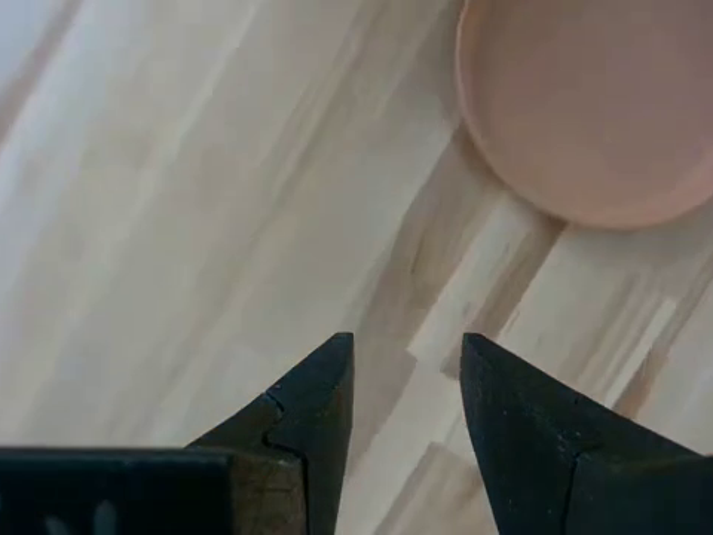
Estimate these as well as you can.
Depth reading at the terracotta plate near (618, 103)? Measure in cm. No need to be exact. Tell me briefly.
29 cm.

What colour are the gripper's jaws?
Black or very dark grey

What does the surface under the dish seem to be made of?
Light-coloured wood

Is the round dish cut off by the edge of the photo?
Yes, part of the dish is out of view.

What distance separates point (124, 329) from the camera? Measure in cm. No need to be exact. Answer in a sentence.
Its depth is about 29 cm.

